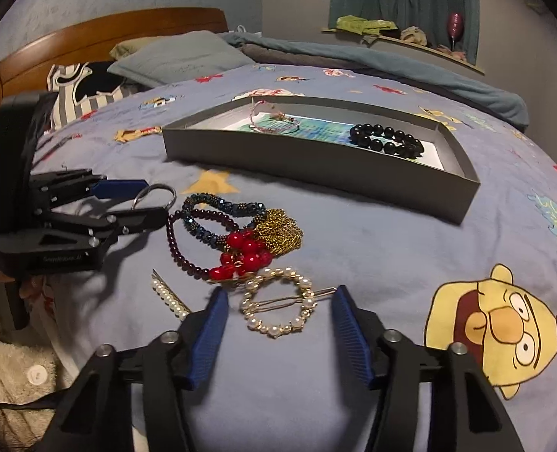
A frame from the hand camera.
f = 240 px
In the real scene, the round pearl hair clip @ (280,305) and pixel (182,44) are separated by 125.7cm, point to point.
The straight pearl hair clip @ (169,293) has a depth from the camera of 12.6cm.
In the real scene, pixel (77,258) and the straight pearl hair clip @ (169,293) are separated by 6.3cm, point to point.
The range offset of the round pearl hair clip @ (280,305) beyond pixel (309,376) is 2.8cm.
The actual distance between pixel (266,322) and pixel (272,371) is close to 2.6cm.
